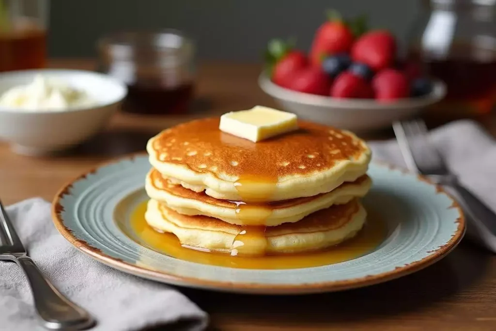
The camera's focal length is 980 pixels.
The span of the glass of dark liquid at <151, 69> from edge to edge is 81 mm.
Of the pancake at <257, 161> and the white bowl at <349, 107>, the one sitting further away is the white bowl.
